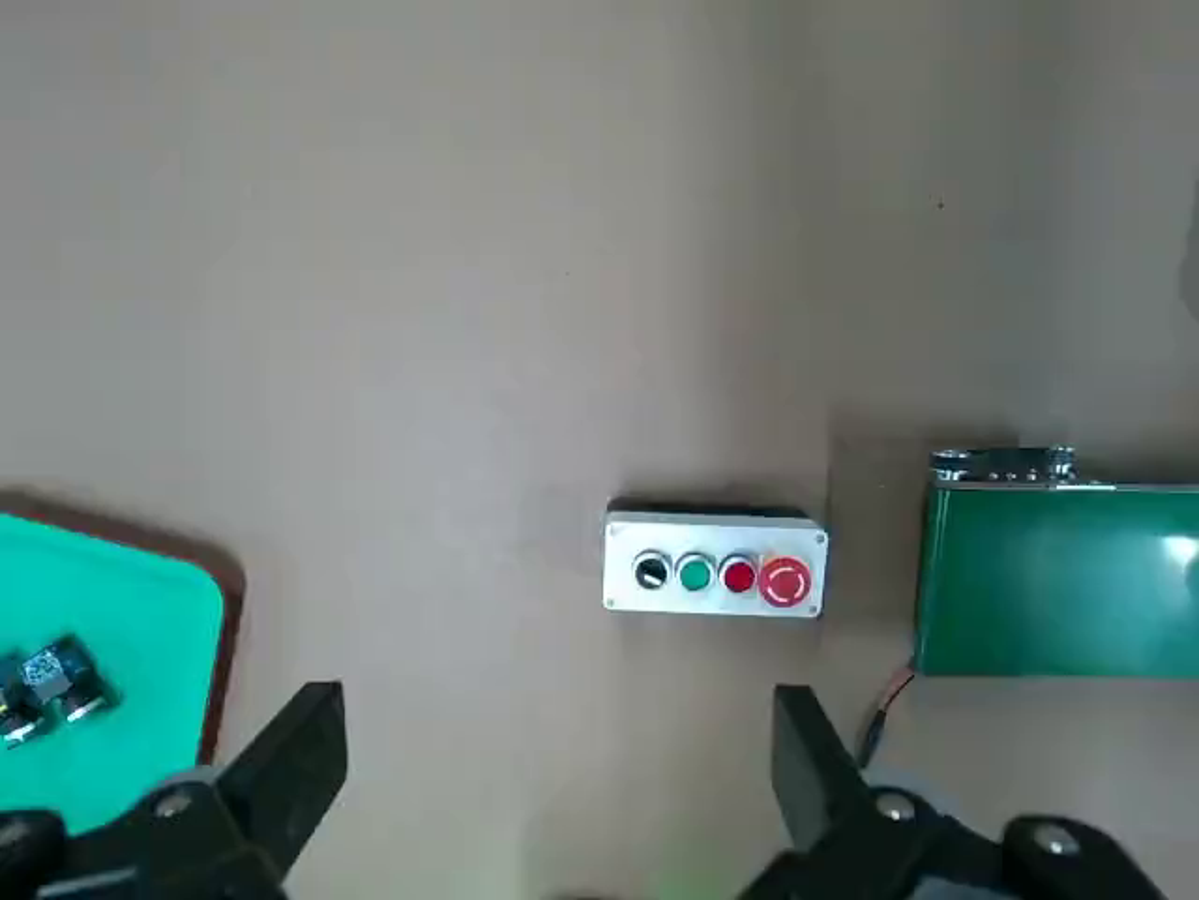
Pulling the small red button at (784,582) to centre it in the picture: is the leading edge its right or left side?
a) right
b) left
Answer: b)
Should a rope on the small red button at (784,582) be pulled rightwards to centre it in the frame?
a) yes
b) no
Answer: b)
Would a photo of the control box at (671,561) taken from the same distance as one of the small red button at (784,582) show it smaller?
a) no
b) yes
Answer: a)
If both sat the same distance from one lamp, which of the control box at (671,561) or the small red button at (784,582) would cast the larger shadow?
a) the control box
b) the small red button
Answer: a)
